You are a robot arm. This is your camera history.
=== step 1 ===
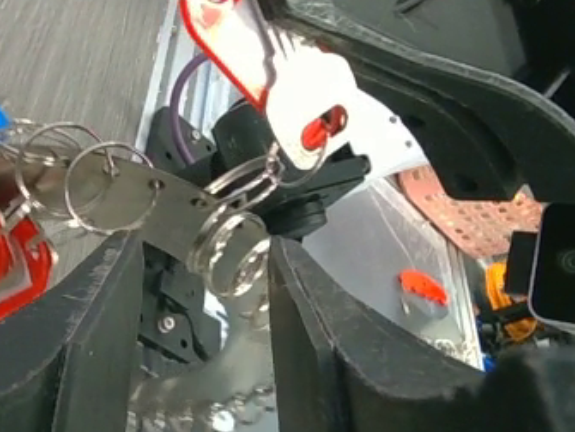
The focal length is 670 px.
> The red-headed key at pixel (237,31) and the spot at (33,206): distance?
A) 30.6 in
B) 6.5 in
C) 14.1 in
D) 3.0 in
D) 3.0 in
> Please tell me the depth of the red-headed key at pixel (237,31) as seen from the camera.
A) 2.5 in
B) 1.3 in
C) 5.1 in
C) 5.1 in
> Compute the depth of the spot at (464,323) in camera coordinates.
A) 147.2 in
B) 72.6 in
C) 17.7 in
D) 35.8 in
D) 35.8 in
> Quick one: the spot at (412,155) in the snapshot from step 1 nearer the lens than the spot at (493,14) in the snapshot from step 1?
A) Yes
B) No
B) No
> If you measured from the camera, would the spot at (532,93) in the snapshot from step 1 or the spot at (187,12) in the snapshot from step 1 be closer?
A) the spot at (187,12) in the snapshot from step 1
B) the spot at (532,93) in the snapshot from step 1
A) the spot at (187,12) in the snapshot from step 1
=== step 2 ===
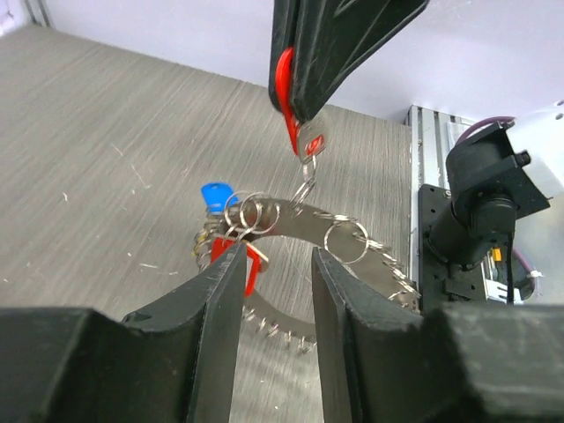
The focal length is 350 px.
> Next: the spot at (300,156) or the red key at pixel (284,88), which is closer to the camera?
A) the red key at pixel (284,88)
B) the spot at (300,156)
A) the red key at pixel (284,88)
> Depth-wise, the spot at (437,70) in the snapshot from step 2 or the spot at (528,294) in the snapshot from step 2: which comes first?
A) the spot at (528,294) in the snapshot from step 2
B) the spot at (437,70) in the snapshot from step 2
A) the spot at (528,294) in the snapshot from step 2
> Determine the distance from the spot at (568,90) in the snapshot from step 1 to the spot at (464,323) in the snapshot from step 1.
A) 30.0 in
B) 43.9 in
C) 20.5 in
A) 30.0 in
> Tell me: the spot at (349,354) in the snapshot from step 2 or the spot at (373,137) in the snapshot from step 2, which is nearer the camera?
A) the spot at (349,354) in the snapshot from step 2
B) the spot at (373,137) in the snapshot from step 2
A) the spot at (349,354) in the snapshot from step 2
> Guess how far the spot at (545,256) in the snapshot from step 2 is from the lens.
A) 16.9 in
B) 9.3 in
A) 16.9 in
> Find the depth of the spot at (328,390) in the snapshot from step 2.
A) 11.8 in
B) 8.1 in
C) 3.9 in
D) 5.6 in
C) 3.9 in
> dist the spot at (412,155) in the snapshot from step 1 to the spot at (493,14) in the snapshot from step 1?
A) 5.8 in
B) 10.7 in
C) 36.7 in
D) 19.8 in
B) 10.7 in
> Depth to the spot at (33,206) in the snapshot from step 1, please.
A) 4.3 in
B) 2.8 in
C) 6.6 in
C) 6.6 in
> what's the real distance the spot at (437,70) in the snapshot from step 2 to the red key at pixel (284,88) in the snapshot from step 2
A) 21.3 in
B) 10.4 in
A) 21.3 in
